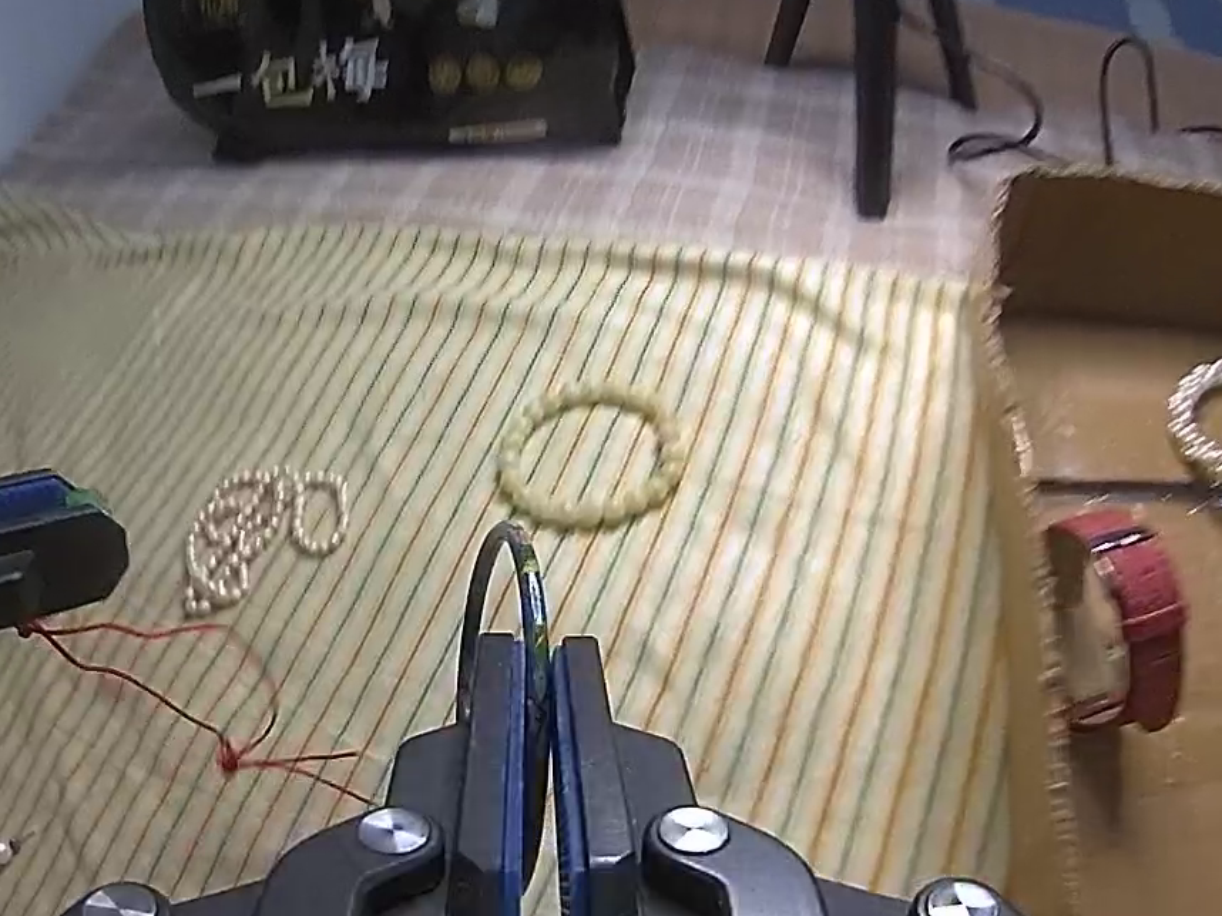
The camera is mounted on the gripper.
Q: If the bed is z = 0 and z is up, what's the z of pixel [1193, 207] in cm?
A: Its height is 5.8 centimeters.
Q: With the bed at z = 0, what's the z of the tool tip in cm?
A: The drop is 11.7 centimeters.
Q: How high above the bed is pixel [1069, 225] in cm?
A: It's 4.6 centimeters up.
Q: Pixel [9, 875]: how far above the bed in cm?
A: Its height is 0.0 centimeters.
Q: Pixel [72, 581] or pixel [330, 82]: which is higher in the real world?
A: Pixel [72, 581] is higher.
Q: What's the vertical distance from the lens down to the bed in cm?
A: It's 24.0 centimeters up.
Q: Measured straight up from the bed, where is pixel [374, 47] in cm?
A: It's 5.5 centimeters up.
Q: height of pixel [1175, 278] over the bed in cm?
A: Its height is 2.8 centimeters.
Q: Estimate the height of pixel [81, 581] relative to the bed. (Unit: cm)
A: It's 12.3 centimeters up.
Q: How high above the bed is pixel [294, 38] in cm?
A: It's 6.5 centimeters up.
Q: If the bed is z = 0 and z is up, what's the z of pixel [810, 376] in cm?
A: Its height is 0.0 centimeters.
